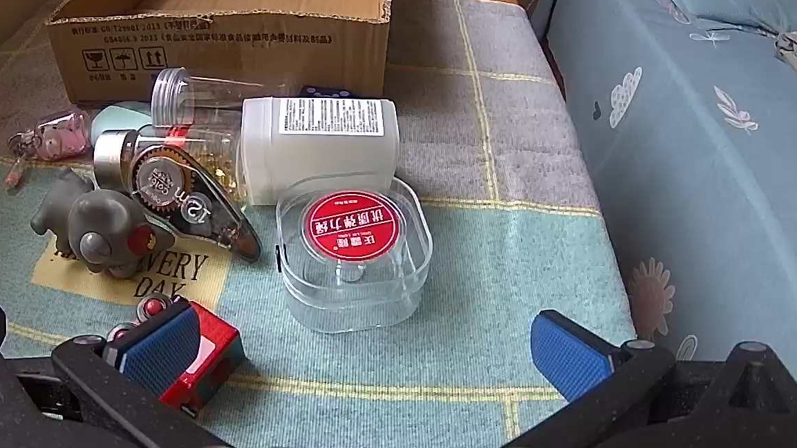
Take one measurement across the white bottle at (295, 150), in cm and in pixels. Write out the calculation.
Physical span ≈ 8.4 cm
Opposite edges: (235, 152), (398, 147)
Apparent span = √((398 - 235)² + (152 - 147)²) = 163 px
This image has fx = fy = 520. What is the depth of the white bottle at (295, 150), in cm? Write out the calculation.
Distance from the camera = focal length · physical span / apparent span = 520 · 8.4 / 163 = 26.8 cm
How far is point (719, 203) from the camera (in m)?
0.565
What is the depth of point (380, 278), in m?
0.240
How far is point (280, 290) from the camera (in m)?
0.262
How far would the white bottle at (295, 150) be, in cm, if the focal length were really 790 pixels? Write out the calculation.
Distance from the camera = focal length · physical span / apparent span = 790 · 8.4 / 163 = 40.7 cm
